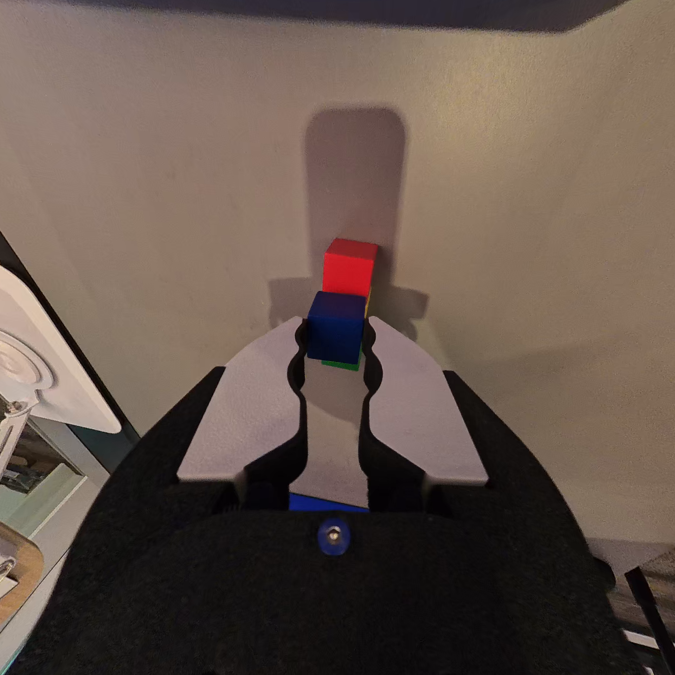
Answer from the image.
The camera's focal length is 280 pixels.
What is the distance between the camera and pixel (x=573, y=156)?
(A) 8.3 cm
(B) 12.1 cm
(B)
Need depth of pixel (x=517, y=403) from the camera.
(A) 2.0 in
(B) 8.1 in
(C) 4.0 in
(B)
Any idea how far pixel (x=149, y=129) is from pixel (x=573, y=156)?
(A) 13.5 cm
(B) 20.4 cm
(B)
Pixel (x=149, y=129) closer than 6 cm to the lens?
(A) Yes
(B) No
(B)
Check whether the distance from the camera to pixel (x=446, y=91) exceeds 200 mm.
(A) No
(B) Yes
(A)
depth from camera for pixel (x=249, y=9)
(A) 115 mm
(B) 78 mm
(A)
